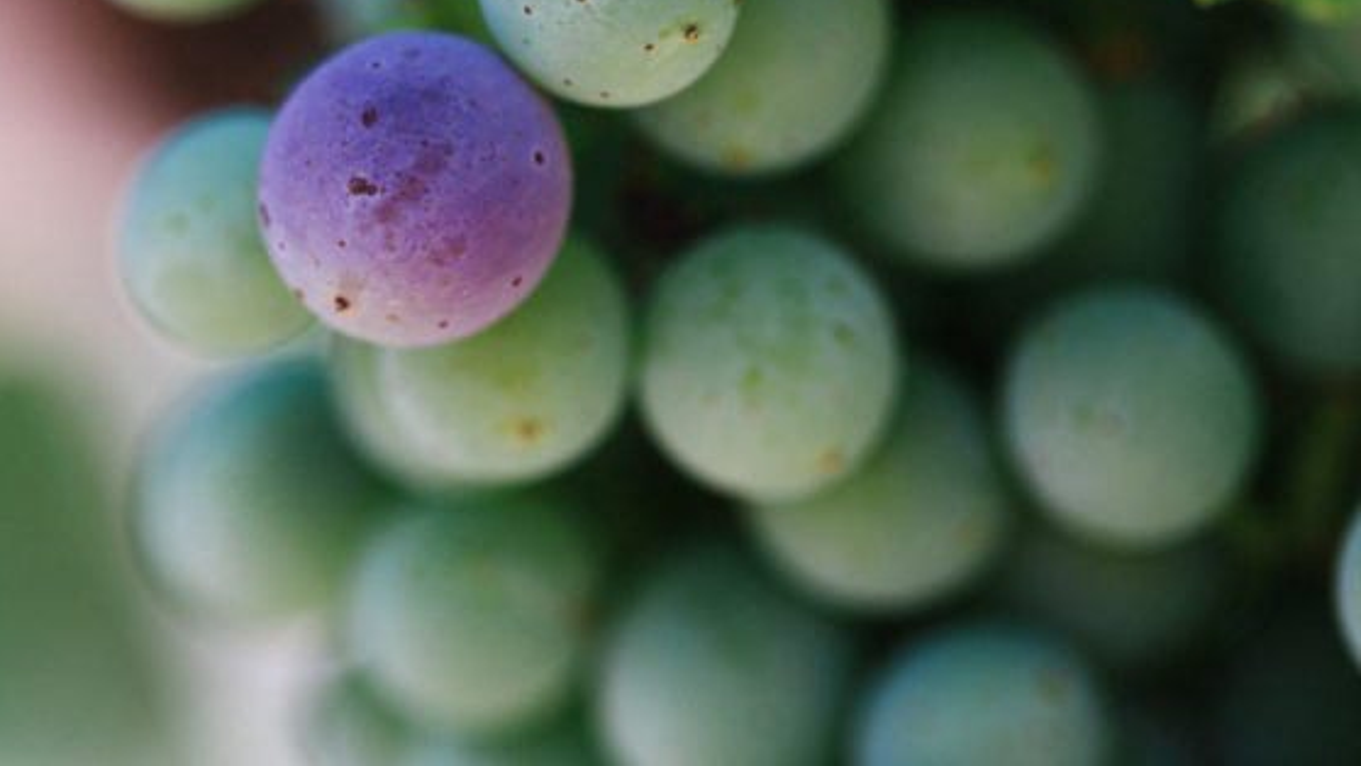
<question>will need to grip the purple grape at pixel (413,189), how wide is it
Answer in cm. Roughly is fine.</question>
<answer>About 1 cm.</answer>
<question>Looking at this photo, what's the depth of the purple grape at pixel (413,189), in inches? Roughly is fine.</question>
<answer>About 4 in.</answer>
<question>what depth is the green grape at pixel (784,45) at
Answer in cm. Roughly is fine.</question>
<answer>About 11 cm.</answer>
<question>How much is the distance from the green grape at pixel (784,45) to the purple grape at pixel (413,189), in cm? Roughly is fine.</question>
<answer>About 2 cm.</answer>
